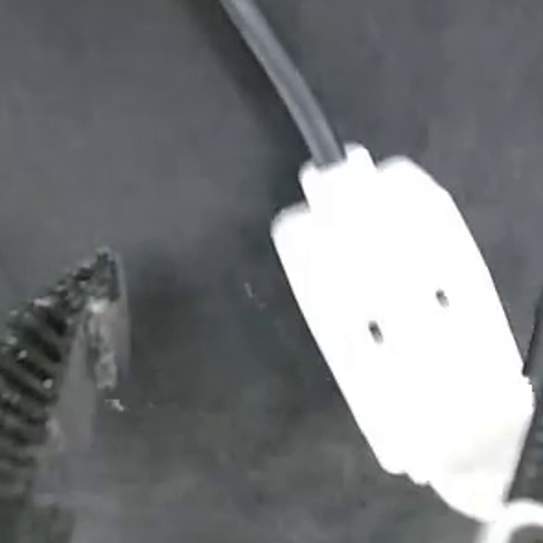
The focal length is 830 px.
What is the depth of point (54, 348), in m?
0.106
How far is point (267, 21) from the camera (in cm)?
13.3
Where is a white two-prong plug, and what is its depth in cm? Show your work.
Pixel: (381, 260)
Endpoints: (334, 373), (495, 292)
Size in pixels = sqrt((495 - 334)^2 + (373 - 292)^2) = 180 px
Physical size ≈ 3.0 cm
Distance from the camera = focal length * physical size / size in pixels = 830 * 3.0 / 180 = 13.8 cm
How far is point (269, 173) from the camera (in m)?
0.145
